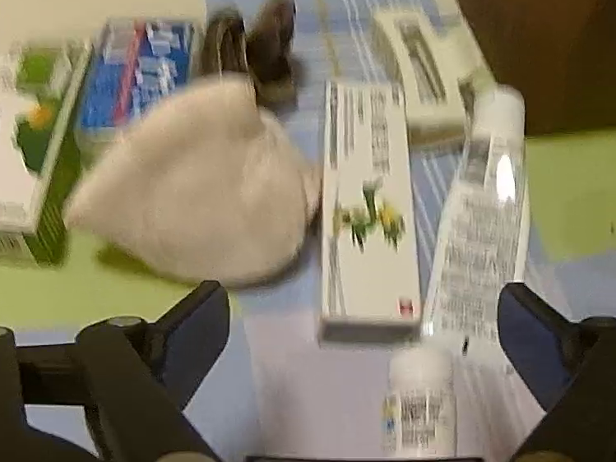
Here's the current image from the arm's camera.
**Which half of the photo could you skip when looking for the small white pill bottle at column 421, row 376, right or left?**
Left.

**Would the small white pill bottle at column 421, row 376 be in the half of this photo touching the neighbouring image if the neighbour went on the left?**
No.

